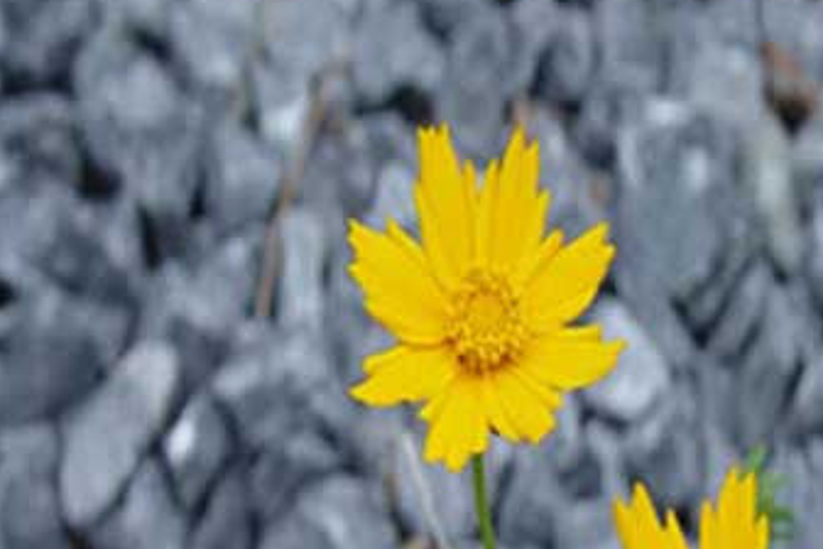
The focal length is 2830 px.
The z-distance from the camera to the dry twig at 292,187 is 58.2 cm.
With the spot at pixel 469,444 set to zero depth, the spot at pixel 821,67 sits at 26.7 cm.
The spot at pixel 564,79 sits 59.9 cm from the camera.
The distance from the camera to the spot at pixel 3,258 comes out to 55.9 cm.
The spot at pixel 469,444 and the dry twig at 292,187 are 24.2 cm apart.
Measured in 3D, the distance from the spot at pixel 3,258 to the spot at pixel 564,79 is 12.5 cm.
